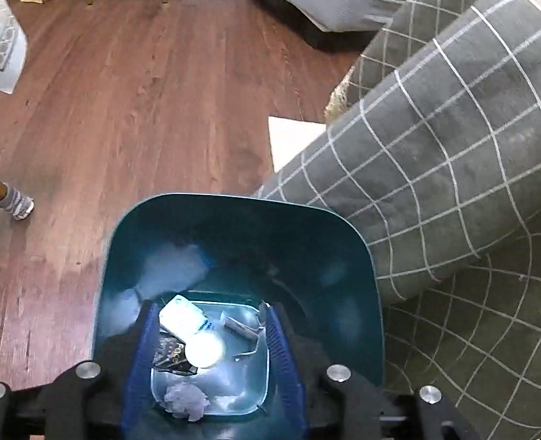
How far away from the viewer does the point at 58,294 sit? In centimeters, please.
43.2 cm
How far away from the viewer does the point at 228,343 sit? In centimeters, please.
46.8 cm
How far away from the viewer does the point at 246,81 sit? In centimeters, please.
78.2 cm
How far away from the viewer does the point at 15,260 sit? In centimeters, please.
43.0 cm
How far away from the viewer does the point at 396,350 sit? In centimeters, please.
32.3 cm
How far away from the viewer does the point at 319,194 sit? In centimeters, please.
28.8 cm
